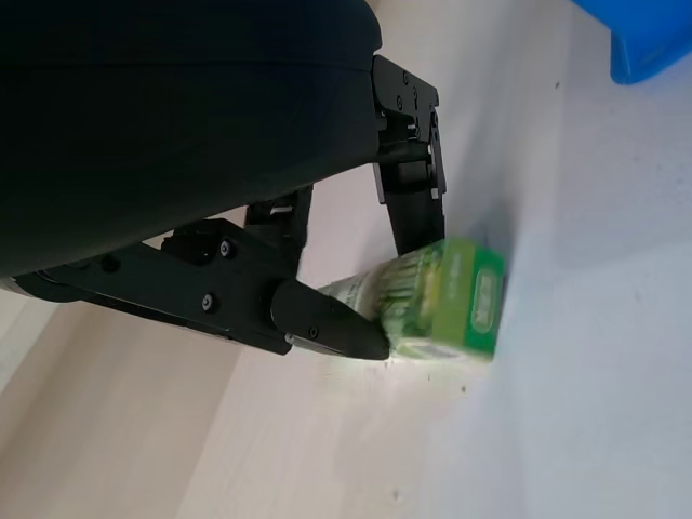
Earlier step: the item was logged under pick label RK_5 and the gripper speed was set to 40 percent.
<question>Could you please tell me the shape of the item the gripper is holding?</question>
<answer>A rectangular box</answer>
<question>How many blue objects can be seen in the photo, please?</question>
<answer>There is one blue object, partly visible in the top right corner.</answer>
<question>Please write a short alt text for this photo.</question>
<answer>A black robotic gripper holds a small green box above a pale surface, with part of a blue object in the top corner.</answer>
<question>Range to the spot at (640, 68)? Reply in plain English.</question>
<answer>The depth of the spot at (640, 68) is 13.8 centimetres.</answer>
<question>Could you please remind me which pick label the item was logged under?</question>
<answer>The item was logged under pick label RK_5.</answer>
